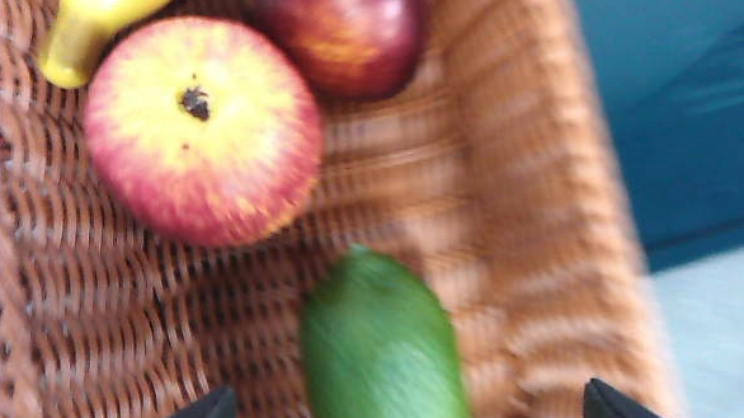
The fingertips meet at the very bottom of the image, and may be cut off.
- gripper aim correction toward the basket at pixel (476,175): Right by 1.0 in, up by 0.8 in
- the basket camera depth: 9.5 in
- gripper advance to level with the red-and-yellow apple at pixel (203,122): 2.5 in
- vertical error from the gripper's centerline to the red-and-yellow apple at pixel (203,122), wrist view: Up by 2.0 in
